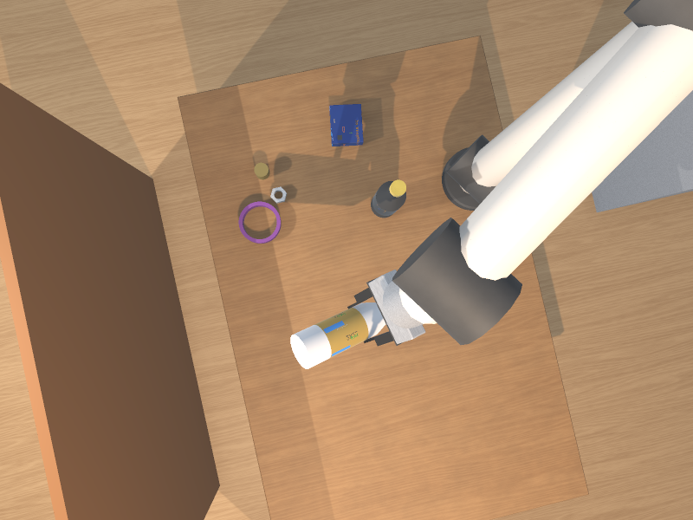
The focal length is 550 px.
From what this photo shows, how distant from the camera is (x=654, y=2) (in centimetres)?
52.3

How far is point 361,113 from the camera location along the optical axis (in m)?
1.247

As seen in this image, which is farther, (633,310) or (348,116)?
(633,310)

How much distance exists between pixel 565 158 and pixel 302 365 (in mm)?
517

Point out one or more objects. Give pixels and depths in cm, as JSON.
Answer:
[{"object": "cylinder", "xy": [262, 171], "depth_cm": 122.3}, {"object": "bottle", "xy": [389, 198], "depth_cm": 109.3}, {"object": "box", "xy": [346, 125], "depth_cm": 124.3}]

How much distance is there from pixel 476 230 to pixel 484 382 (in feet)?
2.374

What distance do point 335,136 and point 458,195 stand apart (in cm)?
30.6

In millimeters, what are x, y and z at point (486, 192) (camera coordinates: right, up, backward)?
(291, 140, -1153)

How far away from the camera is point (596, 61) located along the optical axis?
678 millimetres

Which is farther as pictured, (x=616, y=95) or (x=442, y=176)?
(x=442, y=176)

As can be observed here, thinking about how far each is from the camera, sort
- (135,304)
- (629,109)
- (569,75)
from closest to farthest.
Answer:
(629,109) < (569,75) < (135,304)

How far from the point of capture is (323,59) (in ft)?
6.662

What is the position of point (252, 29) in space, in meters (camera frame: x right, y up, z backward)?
(-0.343, 0.842, -2.021)

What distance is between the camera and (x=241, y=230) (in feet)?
4.024

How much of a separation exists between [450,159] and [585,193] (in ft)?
2.196

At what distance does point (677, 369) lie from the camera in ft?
6.740

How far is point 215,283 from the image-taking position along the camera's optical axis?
1.977 metres

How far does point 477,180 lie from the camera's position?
1142 millimetres
